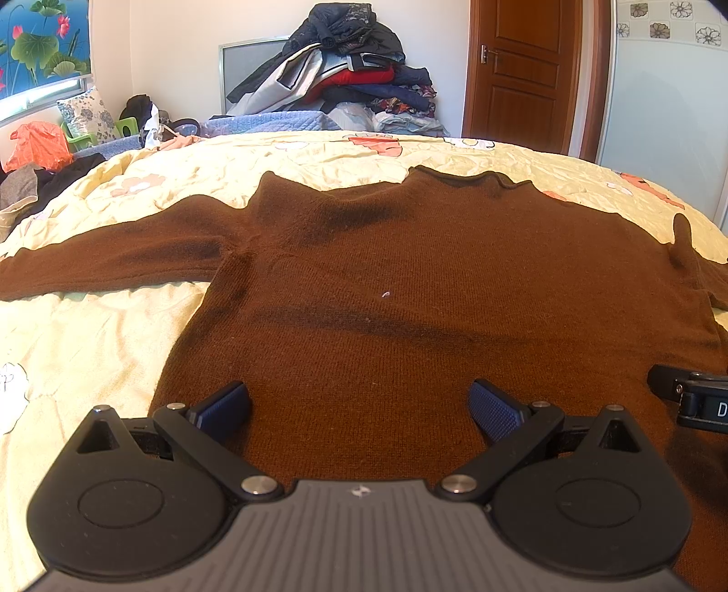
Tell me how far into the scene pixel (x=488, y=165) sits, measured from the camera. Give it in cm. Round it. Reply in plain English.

About 46 centimetres.

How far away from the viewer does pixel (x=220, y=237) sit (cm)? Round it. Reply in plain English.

The depth is 23 centimetres.

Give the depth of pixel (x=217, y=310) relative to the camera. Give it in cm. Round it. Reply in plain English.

Its depth is about 18 centimetres.

